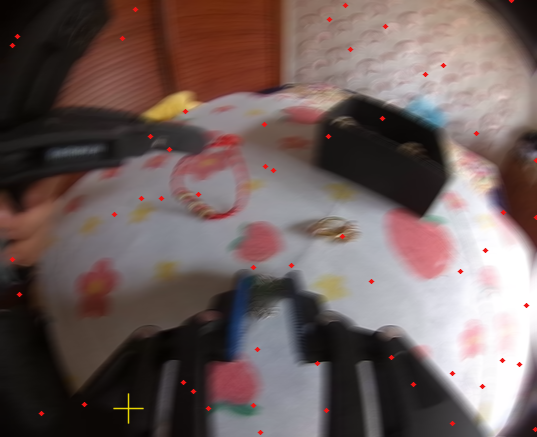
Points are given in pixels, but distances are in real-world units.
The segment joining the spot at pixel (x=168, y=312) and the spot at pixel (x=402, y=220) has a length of 20.2 centimetres.
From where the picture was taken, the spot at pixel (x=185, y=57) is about 59.0 centimetres away.
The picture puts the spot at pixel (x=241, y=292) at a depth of 9.9 centimetres.
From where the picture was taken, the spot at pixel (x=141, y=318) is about 11.4 centimetres away.
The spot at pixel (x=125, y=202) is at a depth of 18.3 centimetres.
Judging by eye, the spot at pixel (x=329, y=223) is 15.7 centimetres from the camera.
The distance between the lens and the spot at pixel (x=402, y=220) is 15.9 centimetres.
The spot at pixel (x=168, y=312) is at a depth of 11.8 centimetres.
